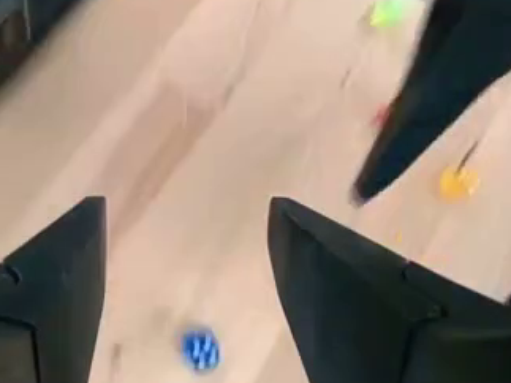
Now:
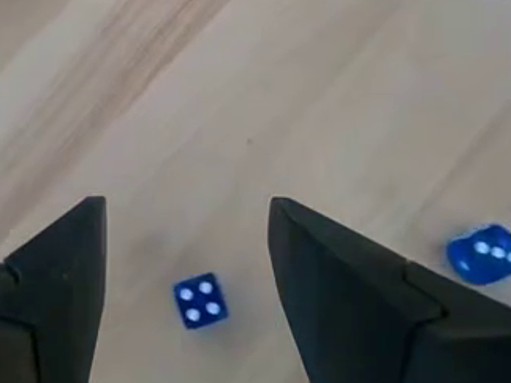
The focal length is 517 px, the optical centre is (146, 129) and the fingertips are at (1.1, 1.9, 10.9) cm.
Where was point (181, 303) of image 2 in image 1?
[186, 354]
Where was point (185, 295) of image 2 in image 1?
[189, 349]
